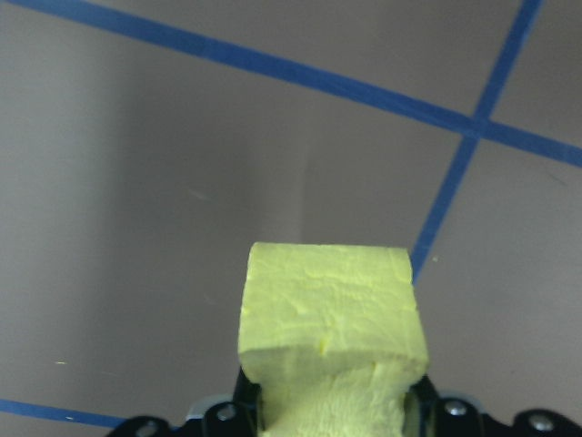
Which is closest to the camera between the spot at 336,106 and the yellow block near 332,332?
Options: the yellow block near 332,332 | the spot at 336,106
the yellow block near 332,332
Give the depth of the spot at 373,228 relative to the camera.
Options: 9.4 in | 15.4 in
9.4 in
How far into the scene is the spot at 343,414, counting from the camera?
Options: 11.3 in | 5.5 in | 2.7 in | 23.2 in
5.5 in
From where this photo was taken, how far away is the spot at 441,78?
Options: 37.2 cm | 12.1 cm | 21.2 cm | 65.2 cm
21.2 cm
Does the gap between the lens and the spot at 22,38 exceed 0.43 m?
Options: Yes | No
No
